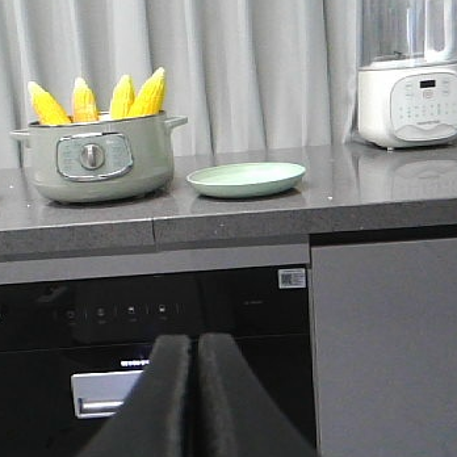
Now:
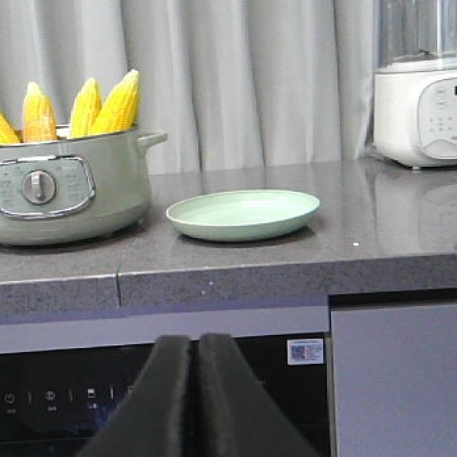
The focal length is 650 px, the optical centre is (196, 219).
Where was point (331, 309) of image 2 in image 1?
[311, 245]
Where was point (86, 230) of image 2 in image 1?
[126, 190]
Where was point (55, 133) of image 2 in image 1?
[98, 118]
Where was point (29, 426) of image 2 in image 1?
[84, 335]
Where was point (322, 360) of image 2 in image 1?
[304, 285]
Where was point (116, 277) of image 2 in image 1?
[151, 221]
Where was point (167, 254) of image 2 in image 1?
[188, 207]
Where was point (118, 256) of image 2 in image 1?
[152, 208]
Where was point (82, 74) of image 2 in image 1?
[113, 71]
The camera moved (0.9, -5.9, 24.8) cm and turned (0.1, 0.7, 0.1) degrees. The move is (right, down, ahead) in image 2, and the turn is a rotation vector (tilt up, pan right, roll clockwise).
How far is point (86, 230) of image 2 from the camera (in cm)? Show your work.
In image 1: (126, 190)
Lens distortion: small
Corrected for the turn = (126, 190) rotated by (-0.1, -0.7, -0.1) degrees = (118, 191)
Disparity in y = 191 − 230 = -39 px
Pixels from centre = 191 − 219 = -28 px
Depth = (focal length × move down − pixels from centre × move ahead) / disparity = (650 × (-5.9) − (-28) × 24.8) / (-39) = (-3835 − (-694.4)) / (-39) = -3140.6 / (-39) = 80.5 cm
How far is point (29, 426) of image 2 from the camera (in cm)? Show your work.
In image 1: (84, 335)
Lens distortion: small
Corrected for the turn = (84, 335) rotated by (-0.1, -0.7, -0.1) degrees = (76, 337)
Disparity in y = 337 − 426 = -89 px
Pixels from centre = 337 − 219 = 118 px
Depth = (focal length × move down − pixels from centre × move ahead) / disparity = (650 × (-5.9) − 118 × 24.8) / (-89) = (-3835 − 2926.4) / (-89) = -6761.4 / (-89) = 76.0 cm
